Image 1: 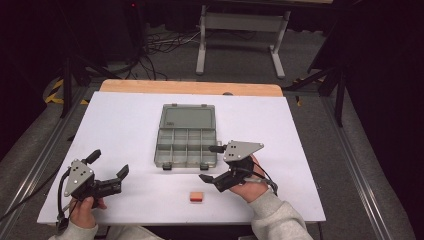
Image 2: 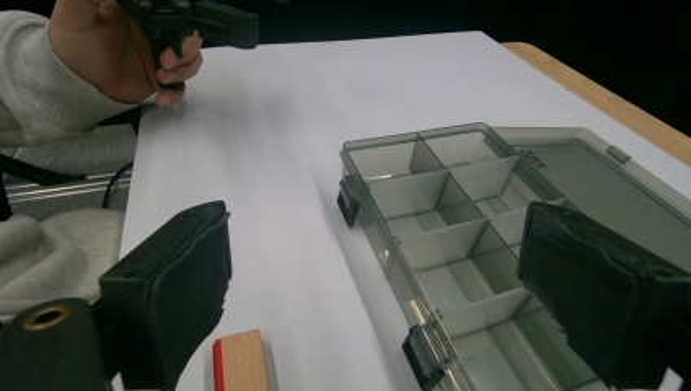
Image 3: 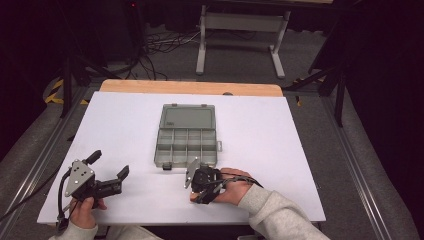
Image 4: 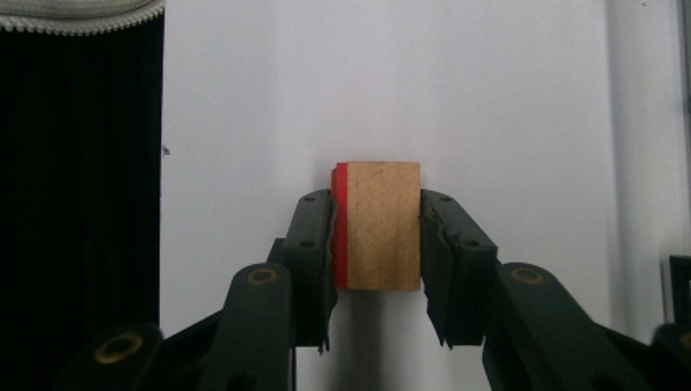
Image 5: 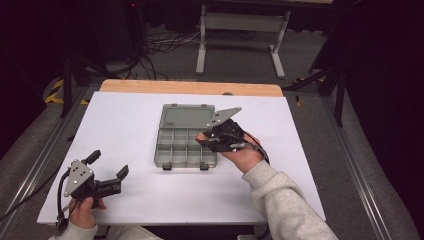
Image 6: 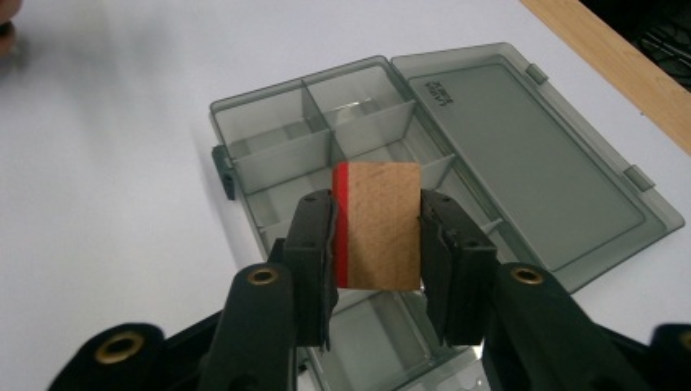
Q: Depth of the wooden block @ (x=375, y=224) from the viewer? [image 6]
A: 8.3 cm
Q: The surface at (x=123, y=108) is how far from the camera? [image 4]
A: 15.0 cm
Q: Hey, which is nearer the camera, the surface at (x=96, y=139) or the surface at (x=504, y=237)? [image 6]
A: the surface at (x=504, y=237)
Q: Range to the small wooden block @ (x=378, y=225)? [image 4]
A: 8.2 cm
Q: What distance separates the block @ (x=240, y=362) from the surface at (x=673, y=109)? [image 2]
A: 140.5 cm
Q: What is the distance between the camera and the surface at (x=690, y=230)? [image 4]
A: 10.8 cm
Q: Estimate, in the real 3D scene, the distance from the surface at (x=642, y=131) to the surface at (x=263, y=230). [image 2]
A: 44.8 cm
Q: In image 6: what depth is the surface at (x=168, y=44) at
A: 30.6 cm
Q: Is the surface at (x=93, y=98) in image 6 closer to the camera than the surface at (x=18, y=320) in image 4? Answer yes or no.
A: no
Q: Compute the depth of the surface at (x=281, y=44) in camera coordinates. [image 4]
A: 11.7 cm
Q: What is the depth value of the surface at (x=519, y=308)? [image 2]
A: 20.4 cm
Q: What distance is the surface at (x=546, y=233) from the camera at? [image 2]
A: 8.2 cm
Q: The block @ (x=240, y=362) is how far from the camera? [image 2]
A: 17.5 cm
